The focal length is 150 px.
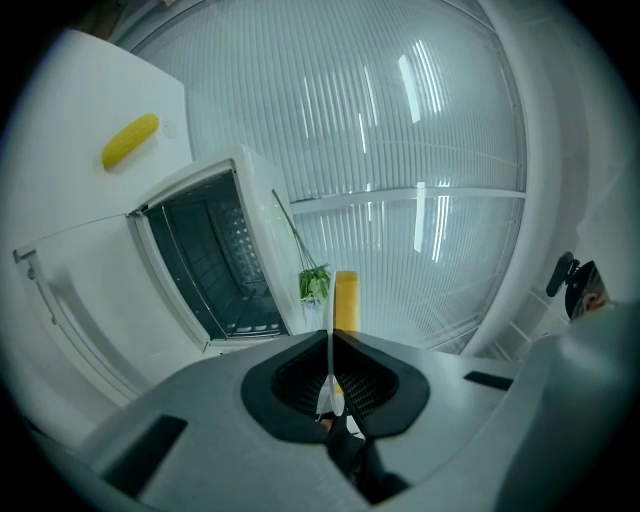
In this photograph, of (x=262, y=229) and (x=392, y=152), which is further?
(x=392, y=152)

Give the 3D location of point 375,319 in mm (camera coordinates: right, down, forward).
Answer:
(255, 314, 700)

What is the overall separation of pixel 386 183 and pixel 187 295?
61.3 centimetres

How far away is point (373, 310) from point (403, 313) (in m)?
0.191

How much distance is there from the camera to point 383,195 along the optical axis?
449 mm

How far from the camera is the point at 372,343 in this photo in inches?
3.15

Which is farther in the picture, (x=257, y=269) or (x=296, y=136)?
(x=257, y=269)

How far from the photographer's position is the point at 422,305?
70.5 centimetres

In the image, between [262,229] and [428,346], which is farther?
[428,346]

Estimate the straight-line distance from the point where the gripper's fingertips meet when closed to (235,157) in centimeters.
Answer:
21.8

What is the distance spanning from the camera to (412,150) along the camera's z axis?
39.3 cm

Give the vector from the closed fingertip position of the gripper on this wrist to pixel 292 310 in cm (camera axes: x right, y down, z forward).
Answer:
(-6.4, 4.2, 14.6)

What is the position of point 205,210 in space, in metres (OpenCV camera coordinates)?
(-0.331, -0.129, 0.348)

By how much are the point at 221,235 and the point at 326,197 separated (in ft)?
1.105

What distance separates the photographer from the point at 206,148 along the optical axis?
12.93 inches

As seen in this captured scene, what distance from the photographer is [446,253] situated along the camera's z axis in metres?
0.578

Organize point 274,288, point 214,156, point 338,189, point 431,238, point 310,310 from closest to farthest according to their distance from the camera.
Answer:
1. point 214,156
2. point 274,288
3. point 310,310
4. point 338,189
5. point 431,238

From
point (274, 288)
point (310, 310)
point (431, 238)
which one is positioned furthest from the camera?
point (431, 238)

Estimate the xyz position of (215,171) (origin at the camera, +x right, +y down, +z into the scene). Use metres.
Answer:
(-0.145, -0.114, 0.160)

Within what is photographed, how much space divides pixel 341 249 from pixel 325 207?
15.6cm

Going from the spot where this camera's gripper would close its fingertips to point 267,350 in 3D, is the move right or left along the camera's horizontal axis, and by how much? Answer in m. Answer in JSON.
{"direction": "left", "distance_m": 0.040}

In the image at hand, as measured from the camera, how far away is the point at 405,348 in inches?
2.78

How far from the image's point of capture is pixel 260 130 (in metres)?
0.337

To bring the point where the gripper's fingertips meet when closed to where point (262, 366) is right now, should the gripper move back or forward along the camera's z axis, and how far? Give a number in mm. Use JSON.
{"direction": "back", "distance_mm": 52}

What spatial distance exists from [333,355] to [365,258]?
18.79 inches

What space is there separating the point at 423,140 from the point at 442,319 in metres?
1.019

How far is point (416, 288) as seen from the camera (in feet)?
2.112
